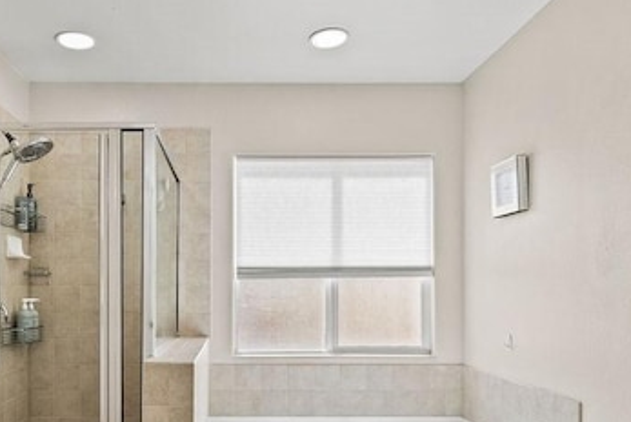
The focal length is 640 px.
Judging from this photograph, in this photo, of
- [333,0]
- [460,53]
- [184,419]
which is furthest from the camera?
[460,53]

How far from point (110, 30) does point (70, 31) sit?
0.19 metres

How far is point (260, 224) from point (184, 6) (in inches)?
53.0

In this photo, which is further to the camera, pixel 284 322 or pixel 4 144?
pixel 284 322

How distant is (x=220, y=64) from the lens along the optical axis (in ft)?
10.8

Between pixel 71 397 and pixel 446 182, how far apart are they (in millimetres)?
2361

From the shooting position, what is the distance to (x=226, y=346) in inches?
137

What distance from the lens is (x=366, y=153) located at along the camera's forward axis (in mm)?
3677

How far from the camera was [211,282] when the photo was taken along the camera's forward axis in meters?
3.48

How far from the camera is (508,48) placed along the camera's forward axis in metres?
3.21

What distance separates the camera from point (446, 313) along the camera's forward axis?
3.66 m

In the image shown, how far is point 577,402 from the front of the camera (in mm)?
2486

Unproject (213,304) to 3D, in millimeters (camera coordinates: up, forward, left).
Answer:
(-524, 3485, 570)

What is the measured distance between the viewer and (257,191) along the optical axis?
362 centimetres

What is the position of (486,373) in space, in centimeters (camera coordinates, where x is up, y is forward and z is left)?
(-84, 332, -86)

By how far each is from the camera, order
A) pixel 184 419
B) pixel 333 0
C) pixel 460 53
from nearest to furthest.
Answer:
pixel 184 419 < pixel 333 0 < pixel 460 53

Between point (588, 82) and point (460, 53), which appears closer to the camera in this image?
point (588, 82)

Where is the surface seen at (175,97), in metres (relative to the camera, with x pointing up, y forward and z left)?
(0.63, 3.56, 0.79)

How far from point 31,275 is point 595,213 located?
207 centimetres

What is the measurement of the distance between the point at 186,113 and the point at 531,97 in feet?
5.74

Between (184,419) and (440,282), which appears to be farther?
(440,282)

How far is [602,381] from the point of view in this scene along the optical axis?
233cm

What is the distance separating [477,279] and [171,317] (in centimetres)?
162
